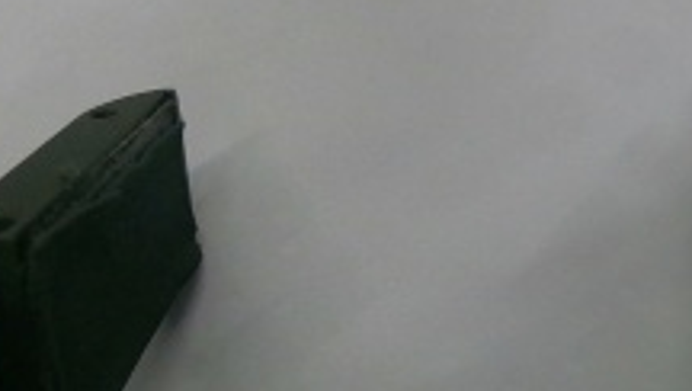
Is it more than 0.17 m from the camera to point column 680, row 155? No.
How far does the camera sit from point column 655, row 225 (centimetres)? 10.0
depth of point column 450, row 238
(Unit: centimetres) 10.2
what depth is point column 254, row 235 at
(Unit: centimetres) 10.5
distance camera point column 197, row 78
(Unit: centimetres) 11.5
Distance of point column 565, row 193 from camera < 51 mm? No.
